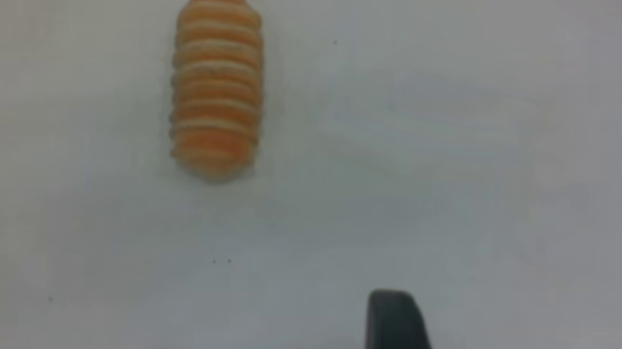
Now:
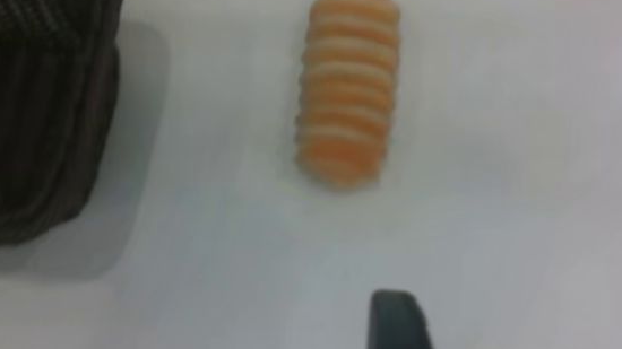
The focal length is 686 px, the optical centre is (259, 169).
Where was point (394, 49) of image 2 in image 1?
[258, 49]
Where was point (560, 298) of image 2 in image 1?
[422, 259]
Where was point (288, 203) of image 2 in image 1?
[171, 199]
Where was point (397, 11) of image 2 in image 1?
[258, 18]
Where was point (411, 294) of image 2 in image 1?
[290, 269]
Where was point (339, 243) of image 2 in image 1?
[221, 230]
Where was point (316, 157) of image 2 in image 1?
[192, 148]
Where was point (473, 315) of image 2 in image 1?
[347, 282]
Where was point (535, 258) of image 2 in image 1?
[398, 226]
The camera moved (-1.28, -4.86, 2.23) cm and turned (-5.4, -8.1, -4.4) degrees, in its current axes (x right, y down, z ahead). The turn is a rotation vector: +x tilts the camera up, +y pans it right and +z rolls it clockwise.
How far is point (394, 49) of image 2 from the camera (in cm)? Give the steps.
In image 1: (258, 49)
Lens distortion: small
Corrected for the turn = (258, 49) rotated by (5.4, 8.1, 4.4) degrees = (369, -17)
Parallax in y = -17 - 49 = -66 px
Pixels from centre = -17 - 169 = -186 px
Depth = (focal length * move down - pixels from centre * move ahead) / parallax = (686 * (-4.86) - (-186) * 2.23) / (-66) = (-3333.96 - (-414.78)) / (-66) = -2919.18 / (-66) = 44.2 cm
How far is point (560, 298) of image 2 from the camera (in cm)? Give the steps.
In image 1: (422, 259)
Lens distortion: small
Corrected for the turn = (422, 259) rotated by (5.4, 8.1, 4.4) degrees = (521, 213)
Parallax in y = 213 - 298 = -85 px
Pixels from centre = 213 - 169 = 44 px
Depth = (focal length * move down - pixels from centre * move ahead) / parallax = (686 * (-4.86) - 44 * 2.23) / (-85) = (-3333.96 - 98.12) / (-85) = -3432.08 / (-85) = 40.4 cm
